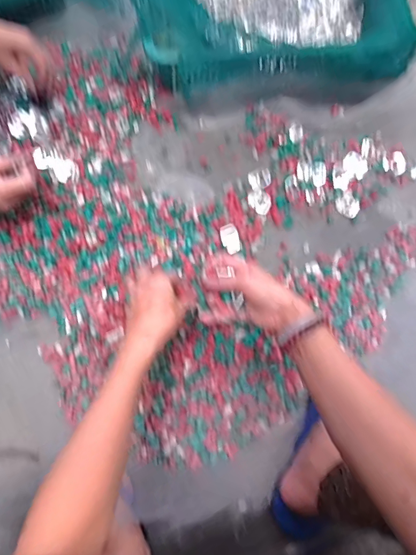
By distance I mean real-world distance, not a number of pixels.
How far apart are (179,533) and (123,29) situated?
911mm

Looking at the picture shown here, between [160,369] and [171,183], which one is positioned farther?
[171,183]

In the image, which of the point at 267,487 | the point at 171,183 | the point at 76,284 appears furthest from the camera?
the point at 171,183

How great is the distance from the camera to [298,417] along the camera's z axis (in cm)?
61.7

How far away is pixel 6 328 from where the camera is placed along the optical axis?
2.107 ft

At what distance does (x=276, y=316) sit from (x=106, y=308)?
0.296 m

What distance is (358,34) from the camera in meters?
0.765

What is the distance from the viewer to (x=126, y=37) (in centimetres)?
79.0

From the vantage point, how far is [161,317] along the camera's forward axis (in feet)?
1.435

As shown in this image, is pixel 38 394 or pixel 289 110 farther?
pixel 289 110

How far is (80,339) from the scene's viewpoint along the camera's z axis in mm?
639

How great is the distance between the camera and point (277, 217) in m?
0.715

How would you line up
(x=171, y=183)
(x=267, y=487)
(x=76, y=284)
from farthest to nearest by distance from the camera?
(x=171, y=183)
(x=76, y=284)
(x=267, y=487)

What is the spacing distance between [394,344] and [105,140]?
0.626m

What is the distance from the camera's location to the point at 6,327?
643 mm

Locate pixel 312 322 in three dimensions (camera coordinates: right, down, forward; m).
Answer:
(0.119, 0.051, 0.458)

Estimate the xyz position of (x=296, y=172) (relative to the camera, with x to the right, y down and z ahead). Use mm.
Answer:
(164, -196, 736)

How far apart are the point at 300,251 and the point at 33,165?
0.478 meters

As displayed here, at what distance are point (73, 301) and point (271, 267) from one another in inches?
13.45

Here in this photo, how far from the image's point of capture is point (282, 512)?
57.3cm

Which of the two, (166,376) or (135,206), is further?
(135,206)

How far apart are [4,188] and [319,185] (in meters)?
0.528

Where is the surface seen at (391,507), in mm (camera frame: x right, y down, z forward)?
(160, 201, 358)
